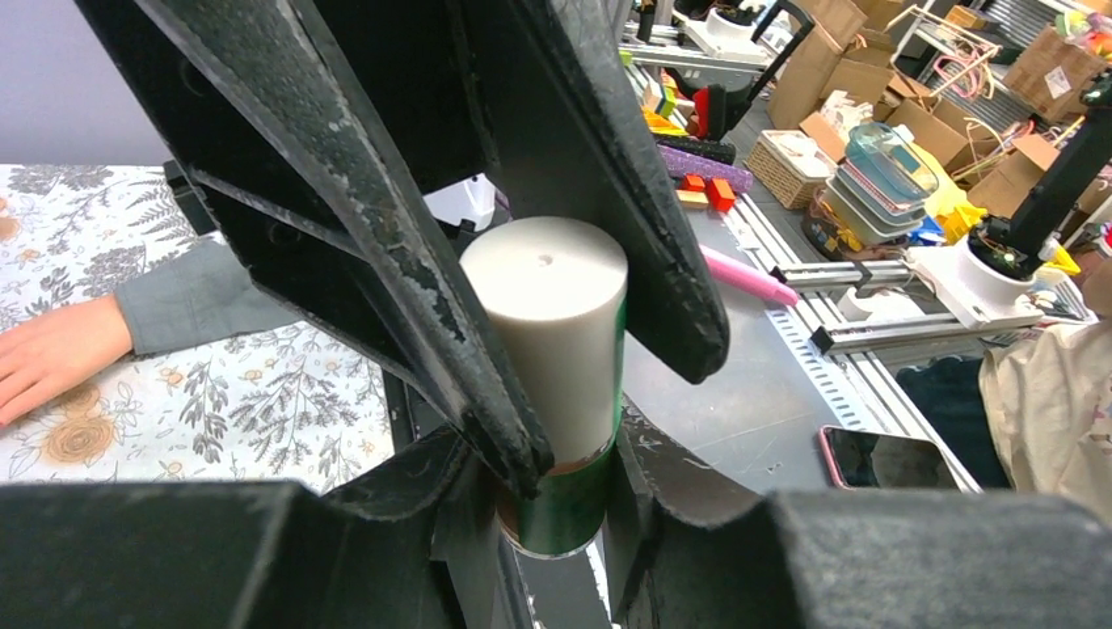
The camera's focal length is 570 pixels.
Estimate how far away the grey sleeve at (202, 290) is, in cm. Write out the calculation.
Real span: about 8.7 cm
Edges: (192, 249), (214, 339)
Apparent span = sqrt((214 - 192)^2 + (339 - 249)^2) = 93 px
Depth = focal length * real span / apparent span = 570 * 8.7 / 93 = 53.3 cm
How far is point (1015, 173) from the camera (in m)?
2.575
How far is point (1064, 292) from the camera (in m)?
0.882
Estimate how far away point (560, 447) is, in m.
0.089
